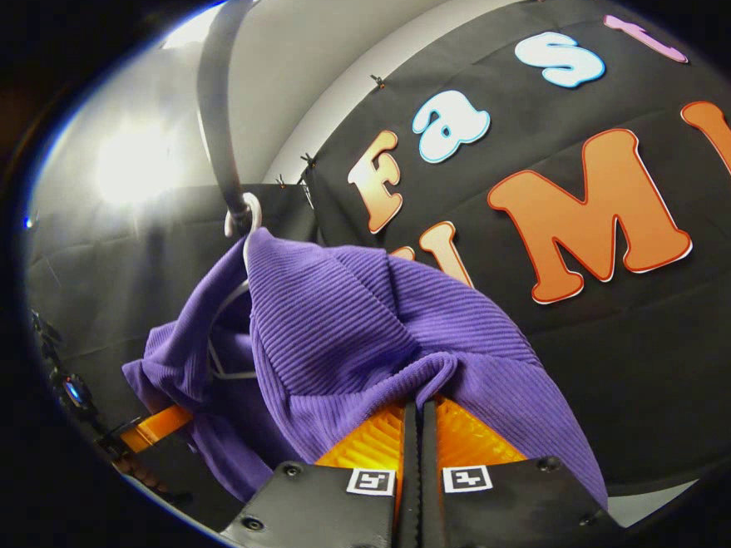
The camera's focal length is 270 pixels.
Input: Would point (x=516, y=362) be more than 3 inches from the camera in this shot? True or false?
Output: True.
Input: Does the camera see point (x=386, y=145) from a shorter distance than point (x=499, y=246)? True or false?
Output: False.
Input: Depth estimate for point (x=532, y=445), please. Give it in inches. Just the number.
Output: 3.7
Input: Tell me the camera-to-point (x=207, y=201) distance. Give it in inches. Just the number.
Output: 35.4
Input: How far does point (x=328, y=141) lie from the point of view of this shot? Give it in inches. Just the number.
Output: 42.7
